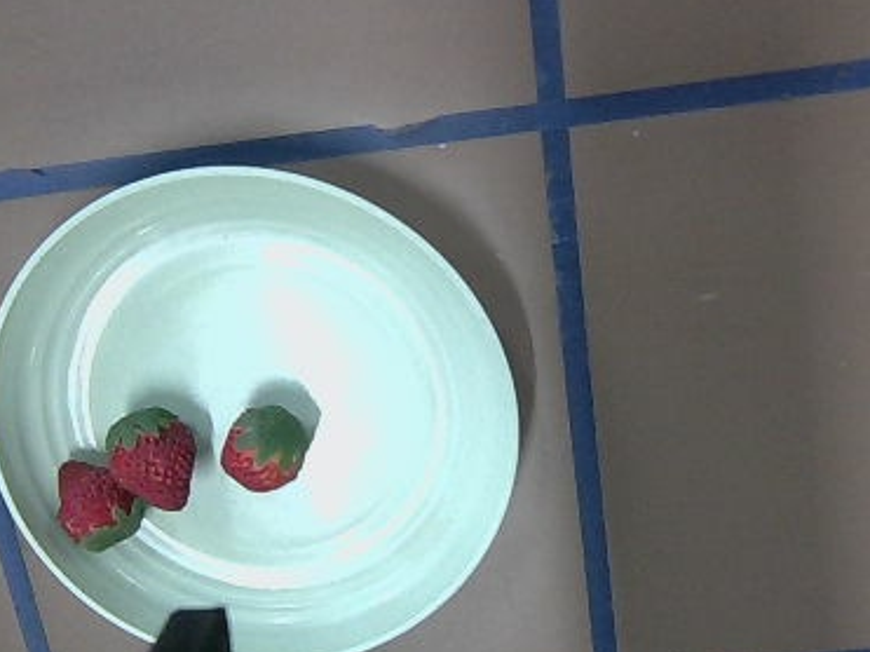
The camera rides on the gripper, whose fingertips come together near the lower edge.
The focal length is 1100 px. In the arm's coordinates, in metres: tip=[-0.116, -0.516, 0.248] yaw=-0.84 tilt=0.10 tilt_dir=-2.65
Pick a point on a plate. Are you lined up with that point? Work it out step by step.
Plate: pixel (205, 294)
Where the gripper would land: (542, 256)
Error right in the picture ≈ -0.125 m
Error up in the picture ≈ -0.010 m
Picture right, in the arm's axes = (cos(yaw), sin(yaw)) = (cos(-0.84), sin(-0.84)) = (0.667, -0.745)
Picture up, in the arm's axes = (-sin(yaw), cos(yaw)) = (0.745, 0.667)
Move = error right × picture right + error up × picture up = -0.125 × (0.667, -0.745) + (-0.010) × (0.745, 0.667) = (-0.091, 0.086) m
Goal = tip + move = (-0.116, -0.516) + (-0.091, 0.086) = (-0.207, -0.430) m
Distance to move = √((-0.091)² + 0.086²) = 0.125 m
Lined up (within 0.02 m)? 0.125 ≥ 0.02, so no
